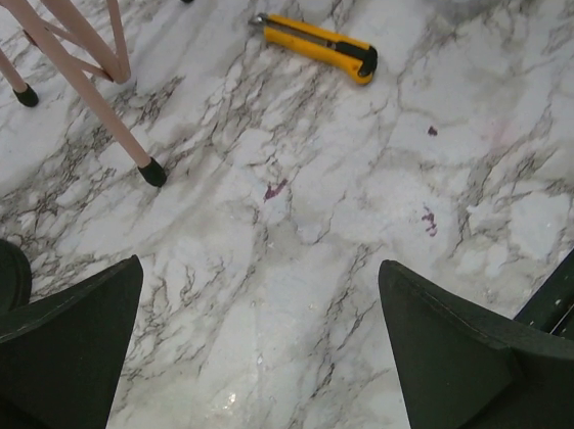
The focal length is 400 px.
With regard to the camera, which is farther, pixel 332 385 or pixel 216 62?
pixel 216 62

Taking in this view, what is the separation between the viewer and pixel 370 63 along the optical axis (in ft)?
1.208

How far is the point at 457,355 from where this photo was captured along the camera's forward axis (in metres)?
0.087

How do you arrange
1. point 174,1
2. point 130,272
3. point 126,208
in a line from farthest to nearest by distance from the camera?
point 174,1, point 126,208, point 130,272

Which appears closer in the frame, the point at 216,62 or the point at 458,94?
the point at 458,94

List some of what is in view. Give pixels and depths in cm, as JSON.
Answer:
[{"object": "tripod legs", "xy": [80, 70], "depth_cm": 29.4}, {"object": "cutter", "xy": [317, 46], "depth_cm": 38.4}]

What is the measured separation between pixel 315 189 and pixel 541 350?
0.291 metres

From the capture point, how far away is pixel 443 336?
94 millimetres

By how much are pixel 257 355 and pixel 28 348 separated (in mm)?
254

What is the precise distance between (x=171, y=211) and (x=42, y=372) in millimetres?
296

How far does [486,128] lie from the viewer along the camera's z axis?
344 mm

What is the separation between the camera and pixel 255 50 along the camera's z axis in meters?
0.417

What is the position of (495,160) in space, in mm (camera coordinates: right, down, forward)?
(172, -44, 333)

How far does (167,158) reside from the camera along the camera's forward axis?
1.291 feet

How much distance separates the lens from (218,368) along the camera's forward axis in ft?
1.046

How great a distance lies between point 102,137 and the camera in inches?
16.44

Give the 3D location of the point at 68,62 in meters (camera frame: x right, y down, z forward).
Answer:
(-0.158, -0.110, 0.284)

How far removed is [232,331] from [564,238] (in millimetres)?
266
